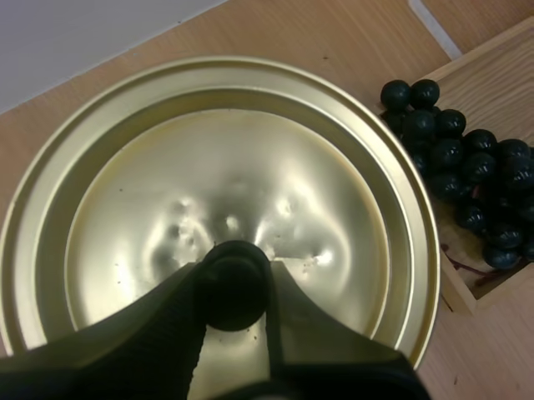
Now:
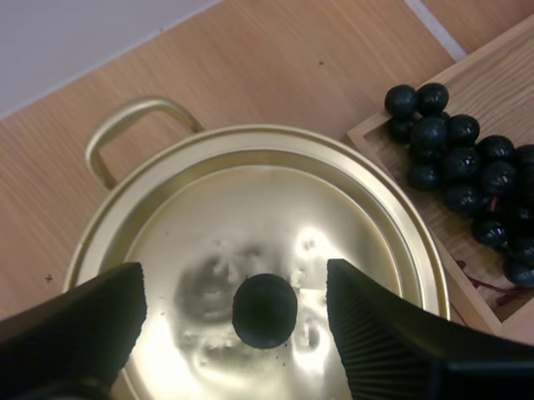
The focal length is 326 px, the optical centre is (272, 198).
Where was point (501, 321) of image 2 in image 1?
[477, 298]
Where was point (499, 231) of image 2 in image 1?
[478, 216]
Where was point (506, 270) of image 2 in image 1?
[485, 254]
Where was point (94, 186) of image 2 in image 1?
hidden
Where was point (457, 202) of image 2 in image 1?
[442, 189]
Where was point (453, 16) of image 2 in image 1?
[452, 17]
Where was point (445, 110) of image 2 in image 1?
[436, 104]
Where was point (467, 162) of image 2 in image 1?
[452, 152]
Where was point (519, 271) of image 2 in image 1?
[496, 255]
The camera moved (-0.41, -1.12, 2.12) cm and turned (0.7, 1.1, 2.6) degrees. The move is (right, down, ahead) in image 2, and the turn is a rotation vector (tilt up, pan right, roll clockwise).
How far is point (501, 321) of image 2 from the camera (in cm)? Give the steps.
Match in image 1: (477, 298)
Lens distortion: small
With the camera's turn undone = (477, 298) rotated by (-0.7, -1.1, -2.6) degrees = (473, 292)
Shift in y = 292 - 321 = -29 px
Pixels from centre = 292 - 198 = 94 px
Depth = (focal length · move down - pixels from centre · move ahead) / shift = (326 · (-1.12) - 94 · 2.12) / (-29) = (-365.12 - 199.28) / (-29) = -564.4 / (-29) = 19.5 cm
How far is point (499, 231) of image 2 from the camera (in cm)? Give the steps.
Match in image 1: (478, 216)
Lens distortion: small
With the camera's turn undone = (478, 216) rotated by (-0.7, -1.1, -2.6) degrees = (470, 211)
Shift in x = 470 - 499 = -29 px
Pixels from centre = 470 - 272 = 198 px
Depth = (focal length · move right - pixels from centre · move ahead) / shift = (326 · (-0.41) - 198 · 2.12) / (-29) = (-133.66 - 419.76) / (-29) = -553.42 / (-29) = 19.1 cm
